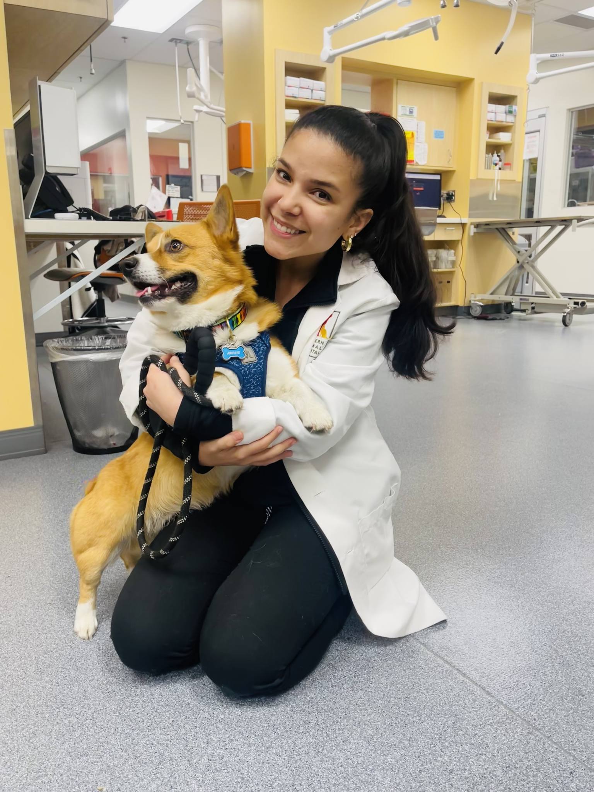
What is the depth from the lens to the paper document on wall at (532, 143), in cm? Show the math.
Edges: (532, 131), (530, 159)
Actual span parallel to the image plane ≈ 39.3 cm
Span in the image = √((532 − 530)² + (159 − 131)²) = 28 px
Focal length ≈ 590 px
Depth = focal length × actual span / span in the image = 590 × 39.3 / 28 = 828.1 cm
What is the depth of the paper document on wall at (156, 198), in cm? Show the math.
Edges: (159, 189), (153, 212)
Actual span parallel to the image plane ≈ 12.1 cm
Span in the image = √((159 − 153)² + (212 − 189)²) = 24 px
Depth = focal length × actual span / span in the image = 590 × 12.1 / 24 = 297.5 cm
